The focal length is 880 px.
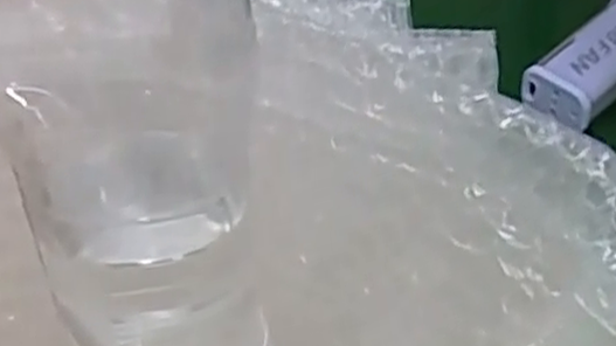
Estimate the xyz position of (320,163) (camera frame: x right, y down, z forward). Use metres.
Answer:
(0.004, -0.003, 0.251)

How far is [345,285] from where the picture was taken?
0.278 m

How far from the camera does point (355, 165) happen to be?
0.807 ft

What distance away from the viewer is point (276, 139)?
0.254 meters

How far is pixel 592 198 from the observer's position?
0.844ft

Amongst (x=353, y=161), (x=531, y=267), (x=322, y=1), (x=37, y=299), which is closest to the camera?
(x=531, y=267)

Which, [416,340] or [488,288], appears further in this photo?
[416,340]

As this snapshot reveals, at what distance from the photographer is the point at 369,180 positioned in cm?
24.6

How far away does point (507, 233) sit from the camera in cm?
22.1

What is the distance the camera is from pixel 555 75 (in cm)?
43.8

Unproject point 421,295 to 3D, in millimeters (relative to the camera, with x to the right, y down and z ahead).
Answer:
(31, 34, 242)

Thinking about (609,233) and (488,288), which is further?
(609,233)

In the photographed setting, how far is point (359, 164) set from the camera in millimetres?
245

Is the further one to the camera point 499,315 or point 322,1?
point 322,1

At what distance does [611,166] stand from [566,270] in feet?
0.175

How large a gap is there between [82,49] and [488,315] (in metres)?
0.150

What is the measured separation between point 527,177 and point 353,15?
0.090 metres

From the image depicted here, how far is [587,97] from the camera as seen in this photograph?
431mm

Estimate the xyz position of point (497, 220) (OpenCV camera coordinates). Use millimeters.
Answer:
(48, 12, 223)

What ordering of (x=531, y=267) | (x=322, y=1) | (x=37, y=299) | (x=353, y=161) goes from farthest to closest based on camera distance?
(x=322, y=1), (x=37, y=299), (x=353, y=161), (x=531, y=267)

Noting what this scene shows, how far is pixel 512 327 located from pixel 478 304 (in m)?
0.010

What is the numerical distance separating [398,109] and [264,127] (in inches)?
1.67

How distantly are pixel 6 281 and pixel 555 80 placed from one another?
28.1 centimetres
